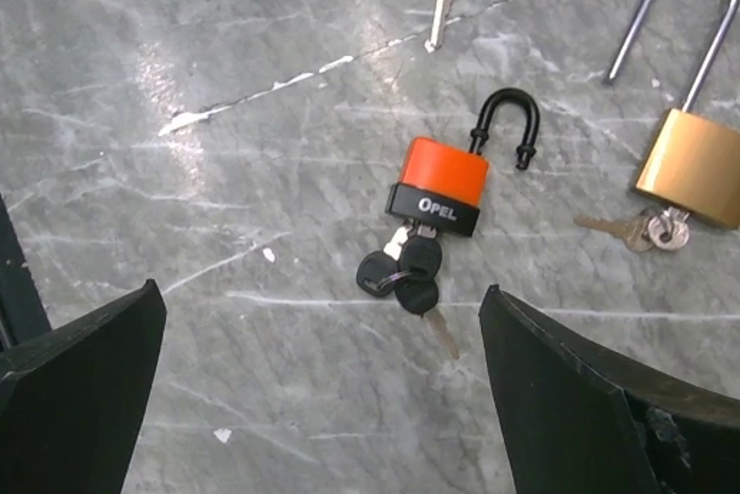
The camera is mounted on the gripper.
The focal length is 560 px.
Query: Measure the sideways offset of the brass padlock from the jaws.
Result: right: 18.9cm
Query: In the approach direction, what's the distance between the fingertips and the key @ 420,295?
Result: around 8.7cm
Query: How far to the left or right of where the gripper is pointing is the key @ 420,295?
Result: right: 4.8cm
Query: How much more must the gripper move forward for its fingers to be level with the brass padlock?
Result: around 12.8cm
